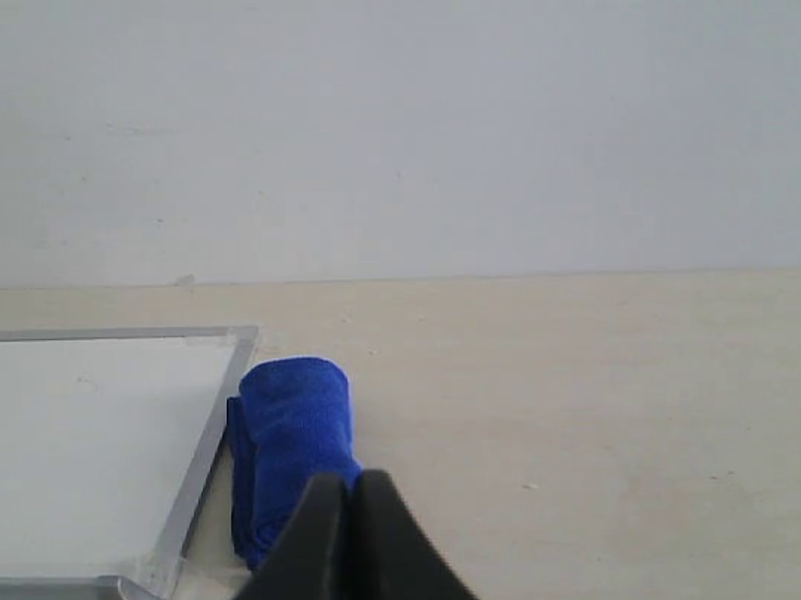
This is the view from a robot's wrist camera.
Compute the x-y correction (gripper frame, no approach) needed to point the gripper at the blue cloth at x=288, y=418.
0.032 meters to the left, 0.111 meters down.
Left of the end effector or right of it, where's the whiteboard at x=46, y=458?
Left.
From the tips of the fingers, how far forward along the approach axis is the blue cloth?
0.252 meters.
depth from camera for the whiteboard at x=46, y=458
0.453 meters.
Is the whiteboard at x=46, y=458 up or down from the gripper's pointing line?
Down.
